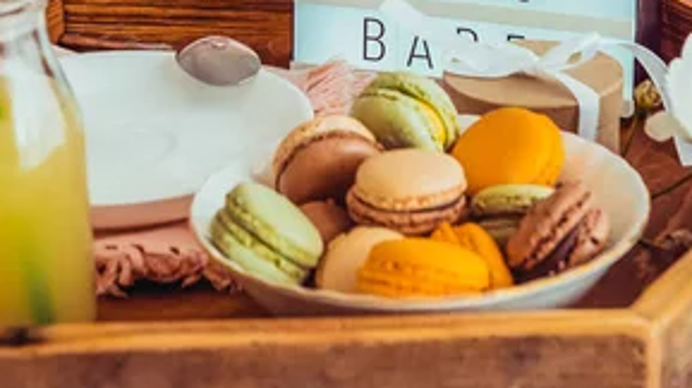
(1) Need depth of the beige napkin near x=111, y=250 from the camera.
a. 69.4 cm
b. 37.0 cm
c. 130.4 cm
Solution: c
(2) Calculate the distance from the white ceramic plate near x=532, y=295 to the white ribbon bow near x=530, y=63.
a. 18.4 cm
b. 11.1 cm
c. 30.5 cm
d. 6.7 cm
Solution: a
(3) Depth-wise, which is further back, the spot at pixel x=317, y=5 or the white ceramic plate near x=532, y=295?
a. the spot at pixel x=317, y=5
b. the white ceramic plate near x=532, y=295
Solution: a
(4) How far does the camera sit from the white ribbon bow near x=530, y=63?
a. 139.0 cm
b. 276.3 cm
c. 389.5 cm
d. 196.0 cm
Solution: a
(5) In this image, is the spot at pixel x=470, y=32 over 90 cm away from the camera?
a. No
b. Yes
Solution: b
